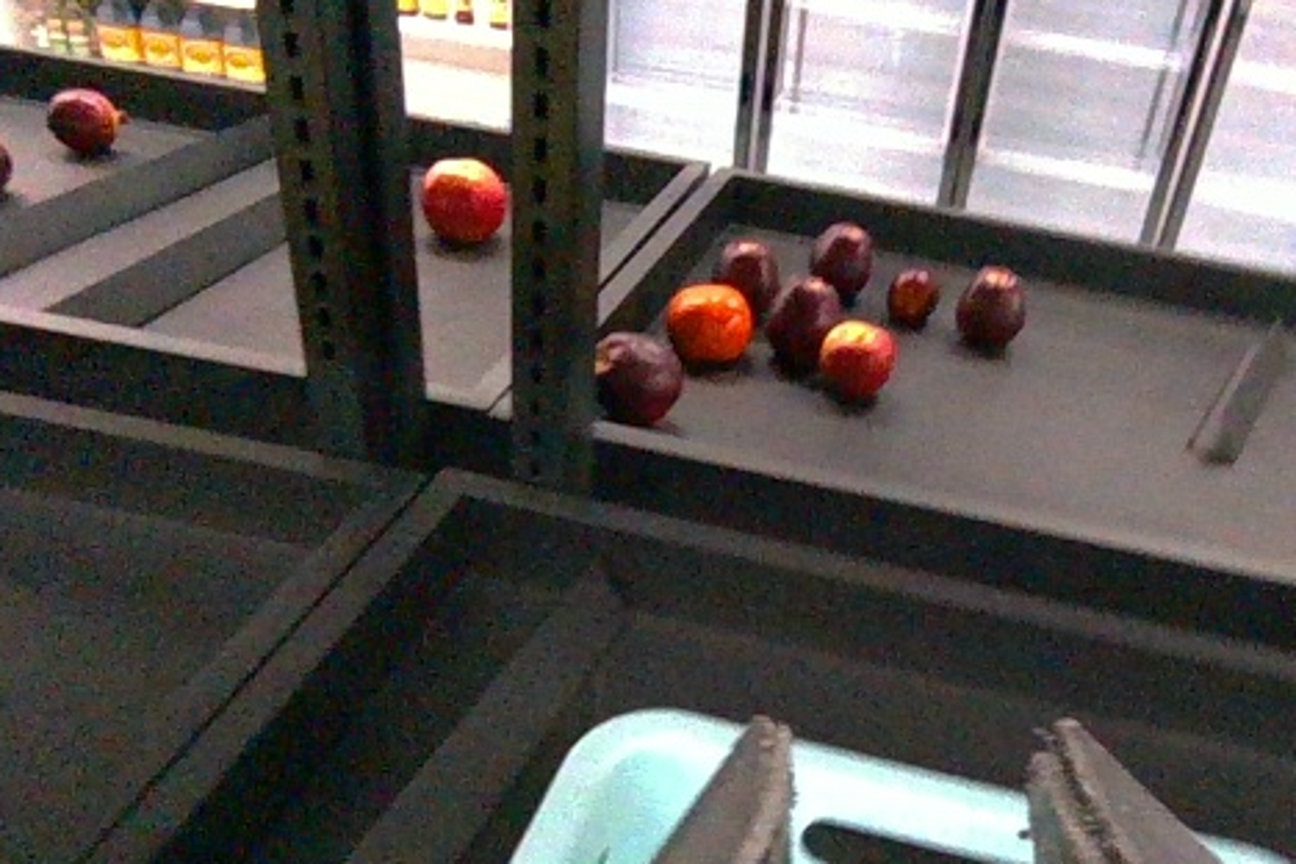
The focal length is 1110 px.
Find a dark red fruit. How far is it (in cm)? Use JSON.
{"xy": [846, 247], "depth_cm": 120.6}
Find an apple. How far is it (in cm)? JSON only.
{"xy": [857, 358], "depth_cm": 103.0}
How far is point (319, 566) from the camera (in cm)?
70.0
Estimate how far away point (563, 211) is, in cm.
69.7
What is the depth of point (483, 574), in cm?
79.1
